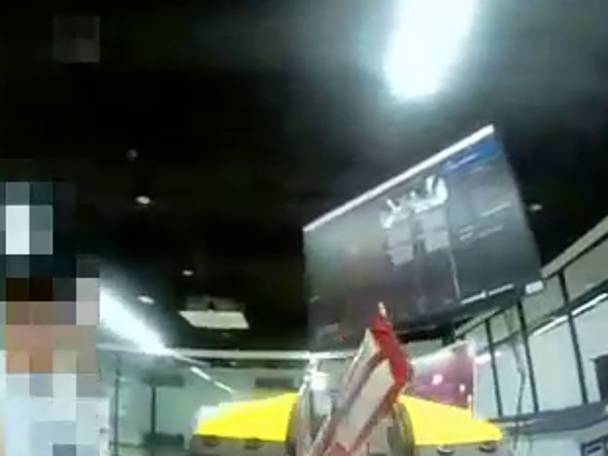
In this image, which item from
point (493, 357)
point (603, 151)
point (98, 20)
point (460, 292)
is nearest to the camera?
point (460, 292)

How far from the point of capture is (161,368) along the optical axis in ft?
16.112

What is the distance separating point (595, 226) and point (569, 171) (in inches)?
46.62

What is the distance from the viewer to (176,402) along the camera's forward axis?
185.61 inches

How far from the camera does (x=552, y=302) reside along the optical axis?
4.271 metres

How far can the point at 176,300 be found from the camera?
5.056 m

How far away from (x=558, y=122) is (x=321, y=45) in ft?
5.511

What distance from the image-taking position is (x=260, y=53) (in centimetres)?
206.9

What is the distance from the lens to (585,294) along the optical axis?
366.7 cm

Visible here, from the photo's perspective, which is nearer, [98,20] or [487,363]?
[98,20]

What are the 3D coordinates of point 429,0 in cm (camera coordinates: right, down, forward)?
(49.4, -92.7, 145.4)

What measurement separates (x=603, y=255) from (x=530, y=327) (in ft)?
5.012

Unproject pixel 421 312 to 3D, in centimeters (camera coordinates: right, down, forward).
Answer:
(23.4, 17.2, 80.2)

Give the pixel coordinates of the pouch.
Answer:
(356, 408)

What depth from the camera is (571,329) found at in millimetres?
3851

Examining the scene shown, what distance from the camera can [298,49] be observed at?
80.24 inches

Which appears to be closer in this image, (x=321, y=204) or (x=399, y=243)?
(x=399, y=243)

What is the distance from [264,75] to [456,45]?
1.070m
